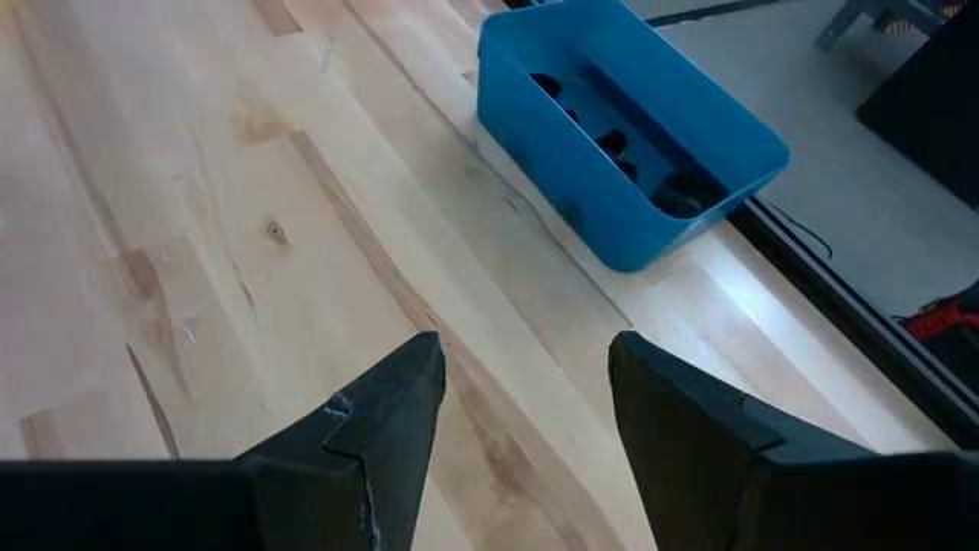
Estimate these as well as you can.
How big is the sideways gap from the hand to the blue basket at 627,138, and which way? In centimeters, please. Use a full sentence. Seen from the wrist camera, the blue basket at 627,138 is offset from the fingertips by 8.7 cm right.
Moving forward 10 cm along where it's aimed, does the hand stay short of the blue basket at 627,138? Yes.
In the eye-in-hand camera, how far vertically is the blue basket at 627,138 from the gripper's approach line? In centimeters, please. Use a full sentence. Looking through the wrist camera, the vertical separation between the gripper's forward line and the blue basket at 627,138 is 2.0 cm up.
